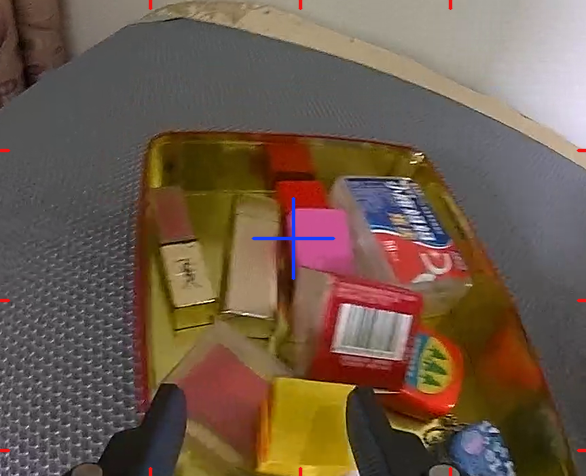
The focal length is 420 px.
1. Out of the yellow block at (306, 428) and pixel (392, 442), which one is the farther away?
the yellow block at (306, 428)
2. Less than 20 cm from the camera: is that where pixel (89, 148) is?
nope
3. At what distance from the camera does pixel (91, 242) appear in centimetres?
approximately 23.3 cm
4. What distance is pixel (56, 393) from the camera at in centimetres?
approximately 17.0 cm
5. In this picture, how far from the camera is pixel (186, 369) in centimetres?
approximately 17.3 cm
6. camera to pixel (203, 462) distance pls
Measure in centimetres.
approximately 16.0 cm
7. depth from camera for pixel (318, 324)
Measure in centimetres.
approximately 16.3 cm
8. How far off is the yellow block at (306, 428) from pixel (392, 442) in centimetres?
approximately 4.5 cm
